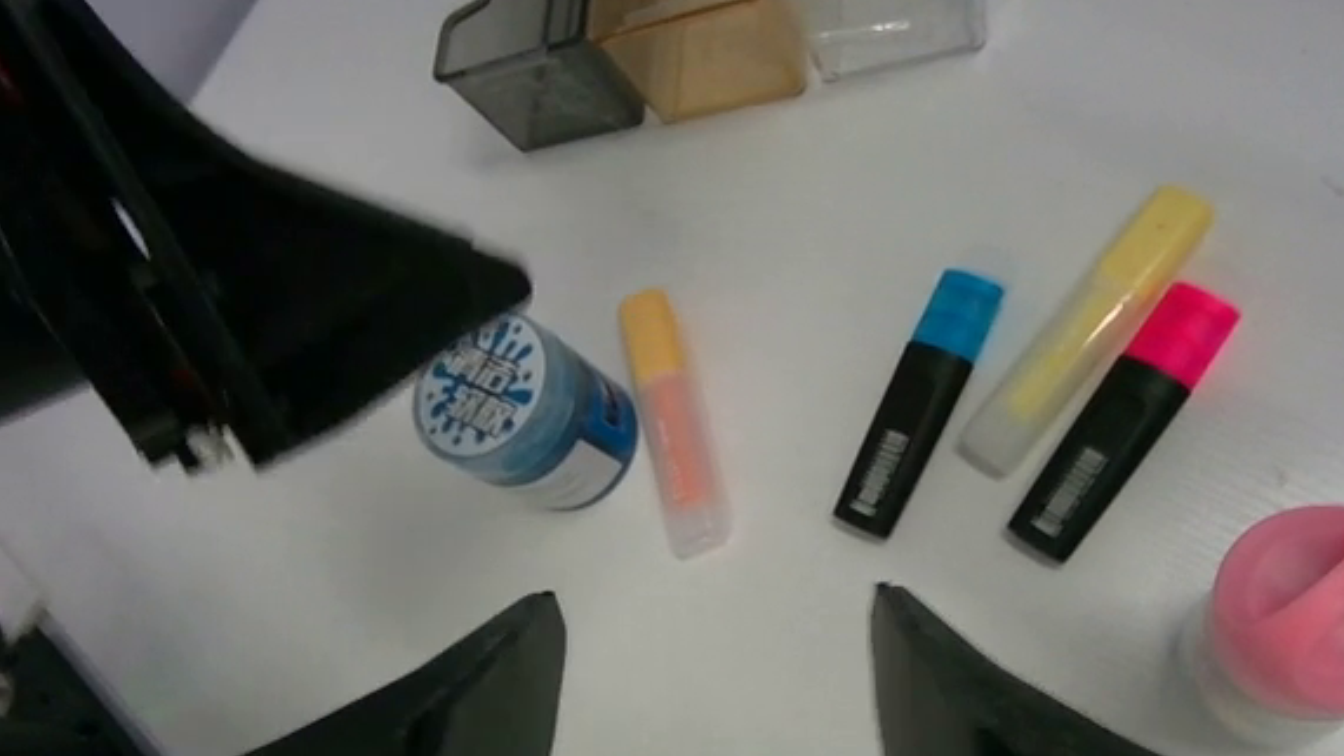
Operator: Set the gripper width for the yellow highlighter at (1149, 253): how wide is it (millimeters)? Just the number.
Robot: 23
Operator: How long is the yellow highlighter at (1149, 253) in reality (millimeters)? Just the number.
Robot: 120
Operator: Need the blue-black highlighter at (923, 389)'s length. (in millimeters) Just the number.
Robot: 105
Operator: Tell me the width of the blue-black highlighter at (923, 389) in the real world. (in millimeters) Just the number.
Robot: 24
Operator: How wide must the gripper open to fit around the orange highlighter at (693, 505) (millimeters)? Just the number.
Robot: 26
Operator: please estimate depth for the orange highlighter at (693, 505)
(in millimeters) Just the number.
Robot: 370
